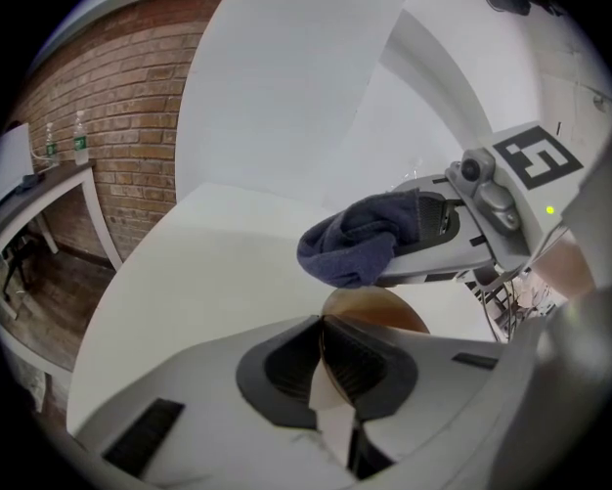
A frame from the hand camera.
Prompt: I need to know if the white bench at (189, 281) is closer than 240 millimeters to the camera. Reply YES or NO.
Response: YES

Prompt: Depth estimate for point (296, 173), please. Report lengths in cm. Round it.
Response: It's about 35 centimeters away.

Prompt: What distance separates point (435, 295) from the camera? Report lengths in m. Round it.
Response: 0.26 meters.

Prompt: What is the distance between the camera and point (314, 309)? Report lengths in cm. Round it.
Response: Roughly 16 centimeters from the viewpoint.

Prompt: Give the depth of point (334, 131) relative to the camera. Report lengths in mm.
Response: Point (334, 131) sits about 290 millimeters away.

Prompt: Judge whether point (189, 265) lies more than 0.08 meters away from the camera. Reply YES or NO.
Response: YES

